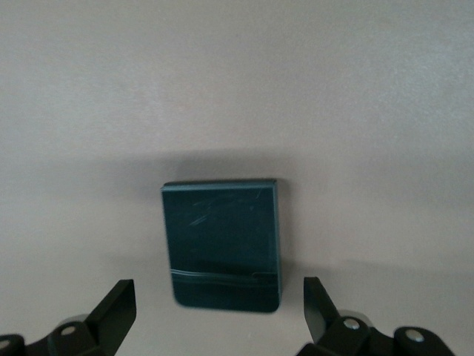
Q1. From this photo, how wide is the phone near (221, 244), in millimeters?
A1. 67mm

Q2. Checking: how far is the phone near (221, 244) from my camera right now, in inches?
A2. 6.7in

